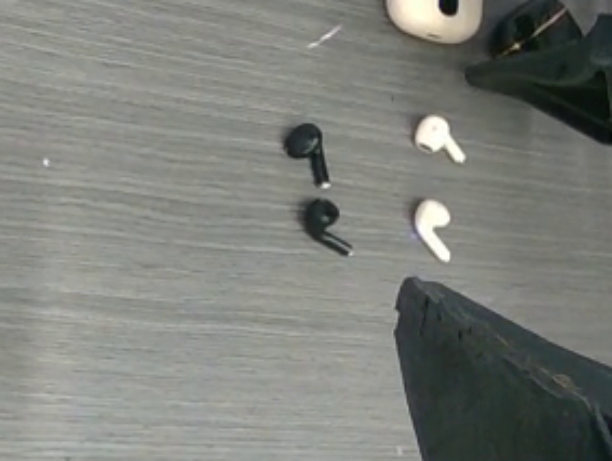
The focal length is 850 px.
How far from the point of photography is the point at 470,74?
446 mm

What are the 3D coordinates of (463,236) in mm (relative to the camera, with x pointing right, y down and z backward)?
(78, 3, -449)

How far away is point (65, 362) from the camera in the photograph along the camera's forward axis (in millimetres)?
340

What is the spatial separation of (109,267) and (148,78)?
8.8 centimetres

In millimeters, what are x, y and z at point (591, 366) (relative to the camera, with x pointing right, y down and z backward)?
(33, 16, -106)

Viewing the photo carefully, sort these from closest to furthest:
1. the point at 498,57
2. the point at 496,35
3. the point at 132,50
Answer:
the point at 132,50 < the point at 498,57 < the point at 496,35

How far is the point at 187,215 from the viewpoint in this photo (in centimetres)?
37.7

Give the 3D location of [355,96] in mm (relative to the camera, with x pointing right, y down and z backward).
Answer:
(24, -67, -431)

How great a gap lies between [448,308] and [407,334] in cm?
2.0

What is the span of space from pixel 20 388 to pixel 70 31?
0.156 meters

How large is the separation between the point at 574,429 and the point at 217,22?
33.8cm

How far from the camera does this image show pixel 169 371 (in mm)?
361

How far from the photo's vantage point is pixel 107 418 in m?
0.345

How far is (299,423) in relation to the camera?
0.387m

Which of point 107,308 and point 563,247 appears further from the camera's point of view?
point 563,247

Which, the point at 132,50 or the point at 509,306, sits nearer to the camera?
the point at 132,50

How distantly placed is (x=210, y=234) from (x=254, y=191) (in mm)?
31

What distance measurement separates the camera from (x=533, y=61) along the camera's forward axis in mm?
403

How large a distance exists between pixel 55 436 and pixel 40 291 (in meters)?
0.058

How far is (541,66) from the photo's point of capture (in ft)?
1.304

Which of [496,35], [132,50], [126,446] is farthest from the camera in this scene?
[496,35]

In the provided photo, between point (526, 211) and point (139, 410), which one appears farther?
point (526, 211)

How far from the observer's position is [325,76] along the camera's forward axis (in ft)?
1.394
